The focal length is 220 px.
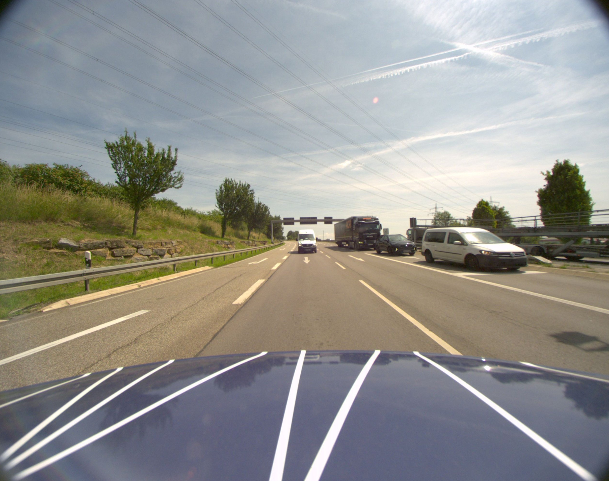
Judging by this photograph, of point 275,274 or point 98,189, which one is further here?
point 98,189

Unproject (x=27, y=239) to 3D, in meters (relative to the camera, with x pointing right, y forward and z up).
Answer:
(-10.65, 8.41, 0.06)

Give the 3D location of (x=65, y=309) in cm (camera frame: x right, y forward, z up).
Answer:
(-623, 570, -180)

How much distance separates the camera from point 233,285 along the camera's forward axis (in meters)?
8.34

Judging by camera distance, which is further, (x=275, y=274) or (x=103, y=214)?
(x=103, y=214)

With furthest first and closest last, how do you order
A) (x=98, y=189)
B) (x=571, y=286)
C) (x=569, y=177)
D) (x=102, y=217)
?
(x=569, y=177), (x=98, y=189), (x=102, y=217), (x=571, y=286)

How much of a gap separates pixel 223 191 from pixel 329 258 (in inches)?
552

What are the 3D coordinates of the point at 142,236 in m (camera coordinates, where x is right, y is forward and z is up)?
(-9.59, 12.96, 0.22)

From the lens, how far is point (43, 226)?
9464mm

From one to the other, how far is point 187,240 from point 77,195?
259 inches

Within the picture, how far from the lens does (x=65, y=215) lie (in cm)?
1039

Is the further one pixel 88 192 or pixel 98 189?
pixel 98 189

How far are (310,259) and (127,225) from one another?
11.9 metres

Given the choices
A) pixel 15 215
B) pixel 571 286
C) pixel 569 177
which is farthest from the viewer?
pixel 569 177

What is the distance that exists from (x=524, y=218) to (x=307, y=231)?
17.8 meters

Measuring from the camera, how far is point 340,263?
1350 cm

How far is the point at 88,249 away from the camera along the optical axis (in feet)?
30.6

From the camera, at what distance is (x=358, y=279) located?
8.48 m

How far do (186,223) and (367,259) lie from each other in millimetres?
15779

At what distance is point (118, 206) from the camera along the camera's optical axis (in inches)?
550

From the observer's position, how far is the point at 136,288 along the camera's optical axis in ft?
26.4

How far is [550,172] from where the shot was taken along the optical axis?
2310cm

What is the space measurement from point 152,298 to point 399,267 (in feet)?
34.4
